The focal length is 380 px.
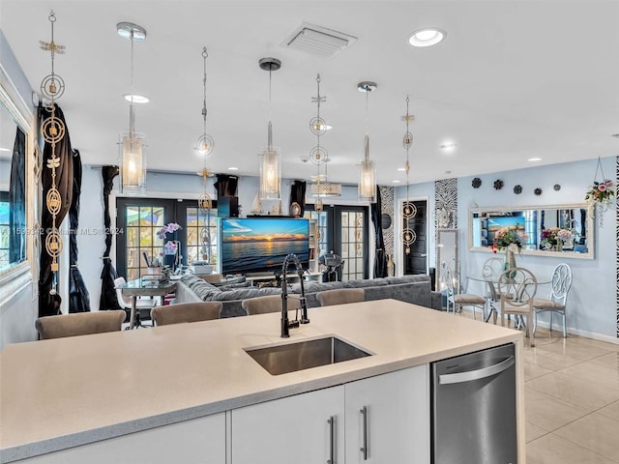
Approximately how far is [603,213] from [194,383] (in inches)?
228

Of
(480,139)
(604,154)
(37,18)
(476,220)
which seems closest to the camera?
(37,18)

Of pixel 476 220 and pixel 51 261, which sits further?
pixel 476 220

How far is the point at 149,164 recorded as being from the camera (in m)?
5.59

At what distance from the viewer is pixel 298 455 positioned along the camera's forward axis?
1.36m

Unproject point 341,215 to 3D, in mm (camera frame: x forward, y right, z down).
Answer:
(8188, 696, -364)

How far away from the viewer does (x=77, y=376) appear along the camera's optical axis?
4.68 feet

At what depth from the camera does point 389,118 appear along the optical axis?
325cm

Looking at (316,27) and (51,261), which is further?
(51,261)

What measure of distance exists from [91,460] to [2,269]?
1159 mm

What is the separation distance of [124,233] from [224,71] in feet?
15.6

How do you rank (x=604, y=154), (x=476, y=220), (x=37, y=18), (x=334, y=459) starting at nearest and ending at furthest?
(x=334, y=459) → (x=37, y=18) → (x=604, y=154) → (x=476, y=220)

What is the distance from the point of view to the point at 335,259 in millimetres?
5828

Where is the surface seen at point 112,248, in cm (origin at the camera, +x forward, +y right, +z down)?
(601, -311, 27)

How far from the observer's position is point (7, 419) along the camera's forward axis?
1116mm

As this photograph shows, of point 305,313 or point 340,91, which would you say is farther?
point 340,91

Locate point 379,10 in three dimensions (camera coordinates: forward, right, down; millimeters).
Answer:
(1619, 298, -943)

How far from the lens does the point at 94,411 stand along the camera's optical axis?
1.16 metres

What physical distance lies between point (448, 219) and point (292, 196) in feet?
10.0

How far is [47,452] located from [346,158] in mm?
4486

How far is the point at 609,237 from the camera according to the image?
5043mm

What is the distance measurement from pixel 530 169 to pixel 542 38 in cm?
464

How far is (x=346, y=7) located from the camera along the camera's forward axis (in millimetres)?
1593
